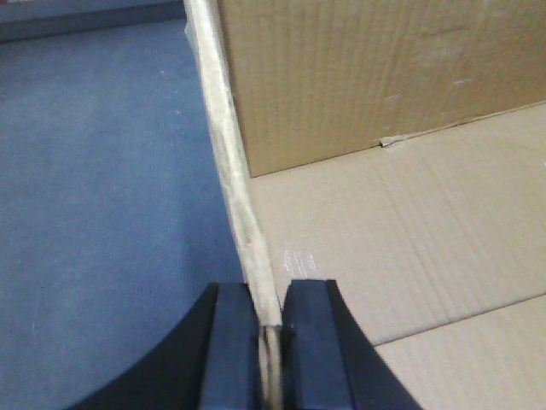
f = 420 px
How far back from the lens is the grey conveyor belt near (103, 214) in cm? Tell me briefly. Estimated at 57.1 cm.
How far back from the lens is the carton near (384, 85) in cm? Tell me briefly. Estimated at 28.6 cm.
How far back from the lens is the spot at (530, 173) in cm? Tell me briefly. Estimated at 32.9 cm.
How far back from the lens is the spot at (475, 284) in cm? Tell me briefly. Estimated at 28.7 cm.
How far back from the lens is the spot at (472, 61) in cm? Tell me briefly. Estimated at 28.8 cm.
How far back from the lens is the spot at (233, 336) in cm? Tell me briefly. Estimated at 8.5 cm.
